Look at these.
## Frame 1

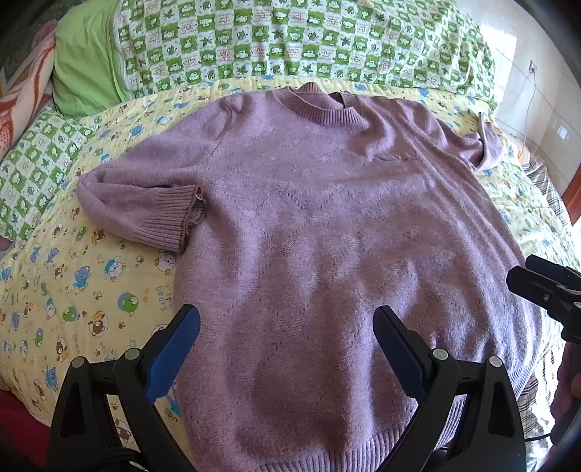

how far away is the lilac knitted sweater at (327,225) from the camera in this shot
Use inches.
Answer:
8.9 inches
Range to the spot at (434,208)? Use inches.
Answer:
9.1 inches
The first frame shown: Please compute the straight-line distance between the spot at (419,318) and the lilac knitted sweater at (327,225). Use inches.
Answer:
5.1 inches
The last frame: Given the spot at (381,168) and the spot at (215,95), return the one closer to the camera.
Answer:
The spot at (381,168)
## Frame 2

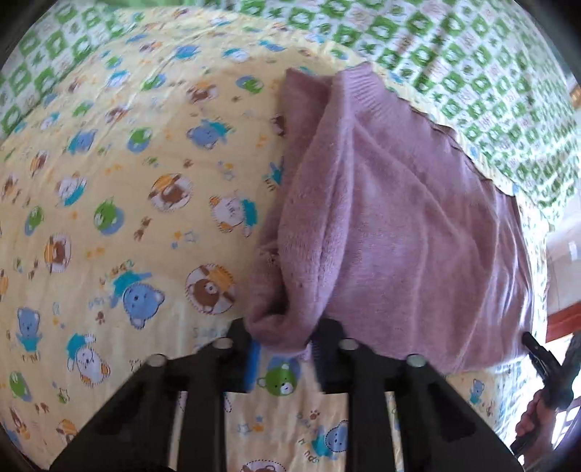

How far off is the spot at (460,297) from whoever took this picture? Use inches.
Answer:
6.1 inches
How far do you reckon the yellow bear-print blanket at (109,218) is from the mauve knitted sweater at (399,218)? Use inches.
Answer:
8.5 inches
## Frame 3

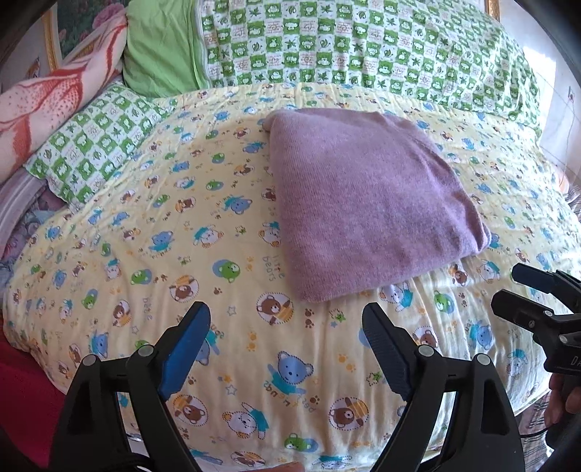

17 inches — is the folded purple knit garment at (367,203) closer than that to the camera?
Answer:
Yes
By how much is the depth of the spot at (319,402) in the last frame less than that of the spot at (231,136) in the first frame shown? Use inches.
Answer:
7.1 inches
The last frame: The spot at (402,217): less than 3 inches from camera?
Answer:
No
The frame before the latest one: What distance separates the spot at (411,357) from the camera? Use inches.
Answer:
2.5 inches
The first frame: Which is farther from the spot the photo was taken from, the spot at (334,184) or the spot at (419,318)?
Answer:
The spot at (334,184)
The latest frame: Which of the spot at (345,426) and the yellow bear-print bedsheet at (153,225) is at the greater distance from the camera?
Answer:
The yellow bear-print bedsheet at (153,225)
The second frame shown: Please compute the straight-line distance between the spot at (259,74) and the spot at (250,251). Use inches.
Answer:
8.0 inches
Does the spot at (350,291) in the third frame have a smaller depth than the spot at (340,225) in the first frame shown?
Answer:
Yes
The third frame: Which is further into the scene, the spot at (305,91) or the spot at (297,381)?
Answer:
The spot at (305,91)
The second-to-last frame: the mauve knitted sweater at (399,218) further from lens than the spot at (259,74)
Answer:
No
